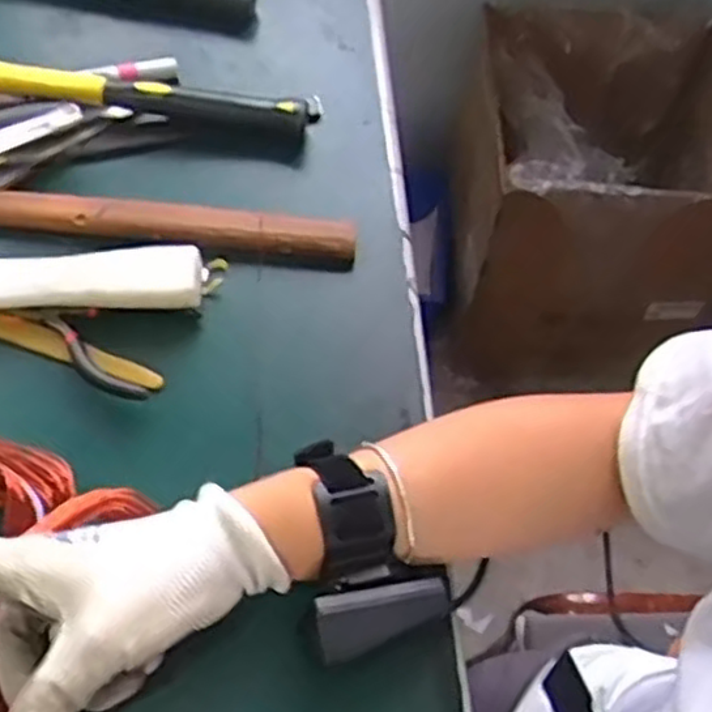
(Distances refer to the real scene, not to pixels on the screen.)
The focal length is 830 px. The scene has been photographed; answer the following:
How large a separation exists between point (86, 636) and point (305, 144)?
38.1 centimetres

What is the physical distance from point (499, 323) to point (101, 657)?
1024mm

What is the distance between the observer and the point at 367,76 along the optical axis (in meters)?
0.628

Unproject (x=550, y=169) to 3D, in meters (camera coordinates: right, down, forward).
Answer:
(0.246, -0.236, 1.045)

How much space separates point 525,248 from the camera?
1.139 meters

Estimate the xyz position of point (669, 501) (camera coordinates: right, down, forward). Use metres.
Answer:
(0.145, 0.067, 0.382)

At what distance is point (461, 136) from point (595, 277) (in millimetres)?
332

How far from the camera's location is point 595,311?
1.258 meters

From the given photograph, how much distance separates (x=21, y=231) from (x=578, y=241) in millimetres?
767

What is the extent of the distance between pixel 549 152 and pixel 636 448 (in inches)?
34.42

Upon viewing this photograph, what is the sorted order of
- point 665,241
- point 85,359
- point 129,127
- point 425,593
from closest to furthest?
1. point 425,593
2. point 85,359
3. point 129,127
4. point 665,241

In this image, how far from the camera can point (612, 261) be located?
3.767 ft

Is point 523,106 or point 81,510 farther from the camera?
point 523,106

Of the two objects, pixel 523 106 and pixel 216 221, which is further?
pixel 523 106

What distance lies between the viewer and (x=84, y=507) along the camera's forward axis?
42.5 cm

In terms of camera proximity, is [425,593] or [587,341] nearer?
[425,593]

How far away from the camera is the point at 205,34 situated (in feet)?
2.161

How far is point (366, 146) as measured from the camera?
615 millimetres

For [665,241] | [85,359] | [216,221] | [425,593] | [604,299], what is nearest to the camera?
[425,593]

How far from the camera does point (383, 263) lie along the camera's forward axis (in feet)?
1.803

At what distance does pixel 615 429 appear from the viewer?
0.426 meters

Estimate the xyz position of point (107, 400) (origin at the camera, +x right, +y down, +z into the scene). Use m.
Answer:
(-0.142, 0.025, 0.482)

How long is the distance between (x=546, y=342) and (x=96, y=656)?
108.7cm
